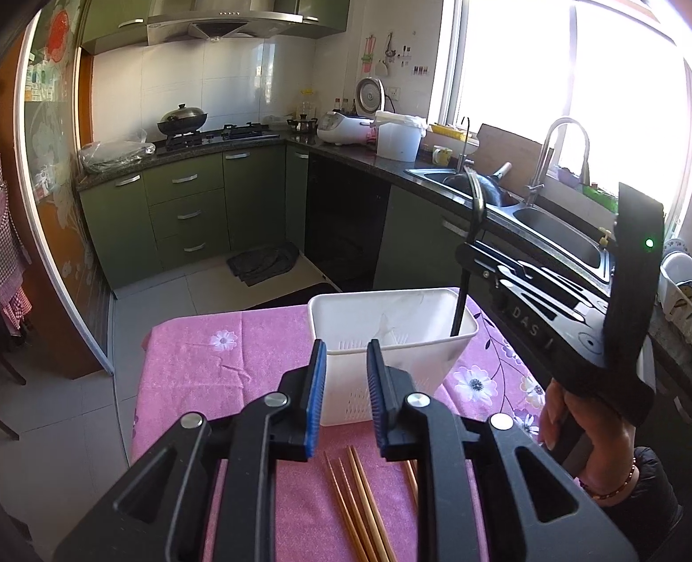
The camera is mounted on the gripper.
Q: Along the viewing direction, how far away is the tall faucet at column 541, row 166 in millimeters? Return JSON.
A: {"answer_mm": 803}
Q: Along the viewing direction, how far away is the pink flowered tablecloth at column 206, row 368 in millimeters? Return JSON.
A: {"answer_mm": 329}
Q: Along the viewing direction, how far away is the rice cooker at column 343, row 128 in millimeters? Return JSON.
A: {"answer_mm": 1226}
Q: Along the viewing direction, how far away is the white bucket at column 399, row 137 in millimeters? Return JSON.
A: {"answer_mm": 1072}
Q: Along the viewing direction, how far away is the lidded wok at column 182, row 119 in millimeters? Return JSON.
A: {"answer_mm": 1128}
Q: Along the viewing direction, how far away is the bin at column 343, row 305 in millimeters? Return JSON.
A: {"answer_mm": 244}
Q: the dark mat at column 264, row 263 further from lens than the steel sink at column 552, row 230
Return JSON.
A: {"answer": true}
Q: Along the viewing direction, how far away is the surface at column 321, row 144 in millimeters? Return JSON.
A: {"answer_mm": 1315}
